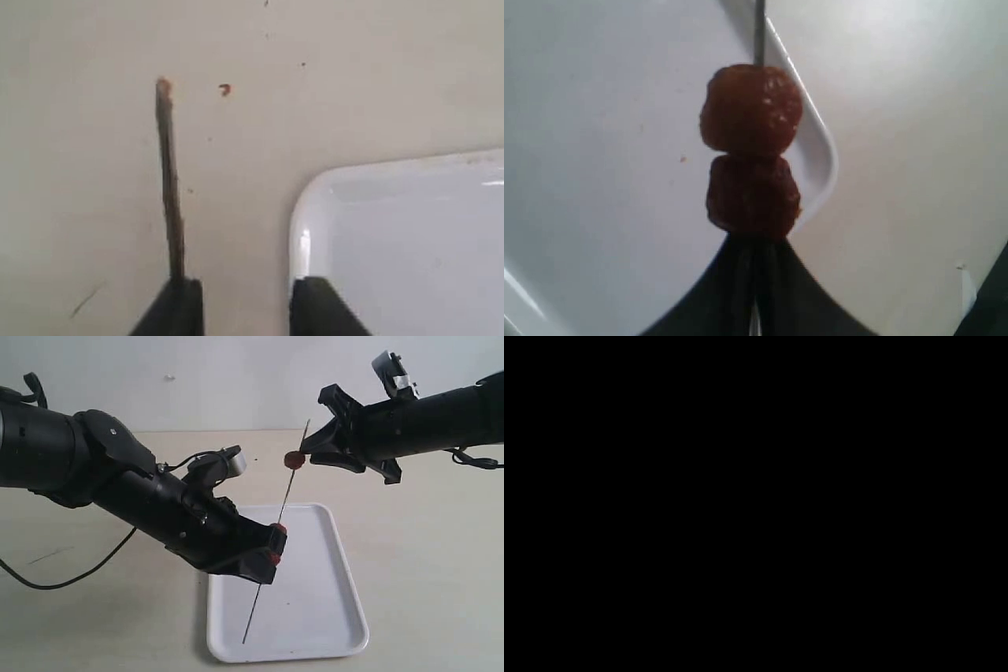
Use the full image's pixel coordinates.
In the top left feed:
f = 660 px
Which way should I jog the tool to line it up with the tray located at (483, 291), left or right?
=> right
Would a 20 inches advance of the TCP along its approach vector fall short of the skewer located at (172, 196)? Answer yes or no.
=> no
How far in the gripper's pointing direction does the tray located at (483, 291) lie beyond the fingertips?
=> 4.5 inches
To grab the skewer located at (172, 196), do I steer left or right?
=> left
